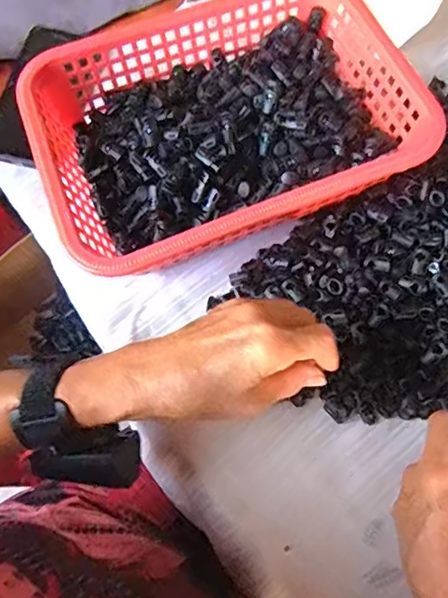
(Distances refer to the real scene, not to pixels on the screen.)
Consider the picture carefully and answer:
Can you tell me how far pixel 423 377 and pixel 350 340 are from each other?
59mm

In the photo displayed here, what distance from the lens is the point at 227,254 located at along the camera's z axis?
450 mm

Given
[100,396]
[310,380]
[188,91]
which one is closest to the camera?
[100,396]

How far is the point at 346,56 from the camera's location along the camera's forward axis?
464mm

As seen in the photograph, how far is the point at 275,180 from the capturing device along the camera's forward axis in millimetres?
421

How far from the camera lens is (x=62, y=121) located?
1.498 ft

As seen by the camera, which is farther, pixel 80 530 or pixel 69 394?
pixel 80 530

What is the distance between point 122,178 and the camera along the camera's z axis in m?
0.434

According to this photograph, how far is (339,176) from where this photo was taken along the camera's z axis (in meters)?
0.376

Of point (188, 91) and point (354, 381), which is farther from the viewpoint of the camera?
point (188, 91)

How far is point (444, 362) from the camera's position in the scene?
1.274 feet

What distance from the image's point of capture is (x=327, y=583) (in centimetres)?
36.6

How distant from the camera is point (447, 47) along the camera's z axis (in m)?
0.518

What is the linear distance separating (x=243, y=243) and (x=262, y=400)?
0.581 ft

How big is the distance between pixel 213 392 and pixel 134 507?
0.248 metres

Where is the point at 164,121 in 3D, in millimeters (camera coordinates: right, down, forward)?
(-49, -148, 432)

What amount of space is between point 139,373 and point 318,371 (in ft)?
0.365

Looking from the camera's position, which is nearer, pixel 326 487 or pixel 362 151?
pixel 326 487

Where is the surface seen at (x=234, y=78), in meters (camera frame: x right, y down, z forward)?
(0.009, -0.194, 0.456)

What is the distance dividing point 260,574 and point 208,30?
43.9 centimetres

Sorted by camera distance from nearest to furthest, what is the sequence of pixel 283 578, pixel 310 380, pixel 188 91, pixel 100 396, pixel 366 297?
1. pixel 100 396
2. pixel 310 380
3. pixel 283 578
4. pixel 366 297
5. pixel 188 91

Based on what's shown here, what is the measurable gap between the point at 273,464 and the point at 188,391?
0.133 metres

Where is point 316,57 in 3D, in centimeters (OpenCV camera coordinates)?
(8.5, -22.0, 46.9)
